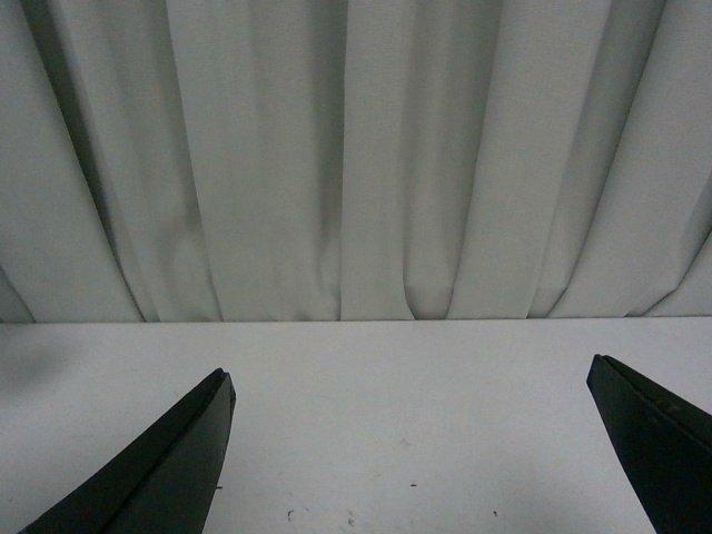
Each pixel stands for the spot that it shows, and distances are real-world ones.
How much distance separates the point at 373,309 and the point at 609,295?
0.277 meters

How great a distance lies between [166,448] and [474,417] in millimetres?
389

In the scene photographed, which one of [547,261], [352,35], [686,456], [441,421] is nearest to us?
[686,456]

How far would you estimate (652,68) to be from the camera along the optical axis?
14.45 inches

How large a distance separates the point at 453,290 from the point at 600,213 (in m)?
0.172

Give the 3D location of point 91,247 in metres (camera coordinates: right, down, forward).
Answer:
(-0.280, -0.026, 0.466)

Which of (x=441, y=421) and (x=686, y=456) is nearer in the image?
(x=686, y=456)

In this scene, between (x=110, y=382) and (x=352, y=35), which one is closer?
(x=352, y=35)

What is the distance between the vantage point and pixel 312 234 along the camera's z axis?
0.460 m

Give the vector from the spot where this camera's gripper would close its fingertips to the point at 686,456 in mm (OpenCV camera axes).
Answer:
(48, 8, -27)

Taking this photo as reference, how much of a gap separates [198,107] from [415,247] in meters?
0.250

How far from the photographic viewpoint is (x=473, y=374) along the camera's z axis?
467 millimetres

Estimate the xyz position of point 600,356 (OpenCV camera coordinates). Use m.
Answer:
(0.054, 0.019, 0.097)

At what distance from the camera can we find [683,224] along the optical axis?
446 mm

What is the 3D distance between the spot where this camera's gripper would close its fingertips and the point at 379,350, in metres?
0.403

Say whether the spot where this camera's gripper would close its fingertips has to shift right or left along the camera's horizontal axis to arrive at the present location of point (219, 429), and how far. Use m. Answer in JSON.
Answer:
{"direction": "left", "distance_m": 0.036}

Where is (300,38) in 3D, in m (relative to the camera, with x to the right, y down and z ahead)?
(-0.045, -0.189, 0.355)

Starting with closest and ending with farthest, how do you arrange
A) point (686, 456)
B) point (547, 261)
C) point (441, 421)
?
point (686, 456) → point (441, 421) → point (547, 261)

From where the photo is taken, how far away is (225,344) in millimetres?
507

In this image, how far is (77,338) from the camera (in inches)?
20.19

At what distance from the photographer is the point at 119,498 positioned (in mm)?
63

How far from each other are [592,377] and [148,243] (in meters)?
0.451

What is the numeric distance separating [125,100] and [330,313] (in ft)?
0.991

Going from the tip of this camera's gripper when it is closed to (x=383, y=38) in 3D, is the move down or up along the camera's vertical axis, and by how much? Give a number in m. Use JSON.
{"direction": "up", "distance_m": 0.203}

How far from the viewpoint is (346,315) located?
20.91 inches

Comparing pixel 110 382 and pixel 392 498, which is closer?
pixel 392 498

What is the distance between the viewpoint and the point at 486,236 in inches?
17.81
